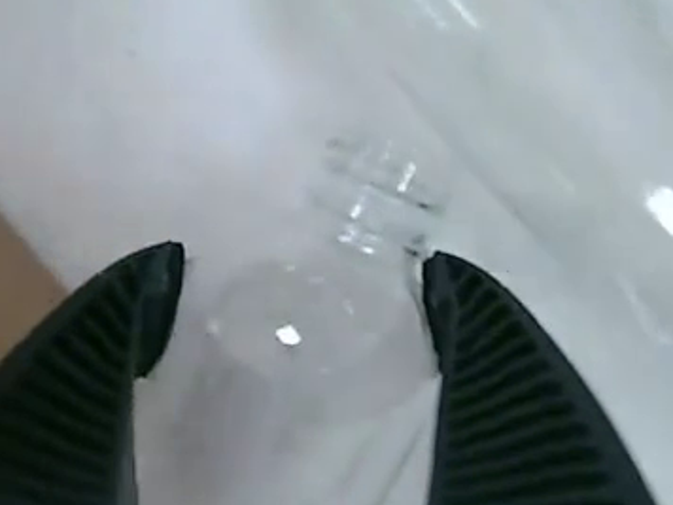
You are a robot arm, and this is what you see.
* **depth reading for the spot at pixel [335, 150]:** 15 centimeters.
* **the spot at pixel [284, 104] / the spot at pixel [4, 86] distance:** 6 centimeters.
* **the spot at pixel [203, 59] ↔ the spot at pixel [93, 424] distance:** 7 centimeters.
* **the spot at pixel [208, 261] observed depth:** 16 centimeters.
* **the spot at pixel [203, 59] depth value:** 15 centimeters.
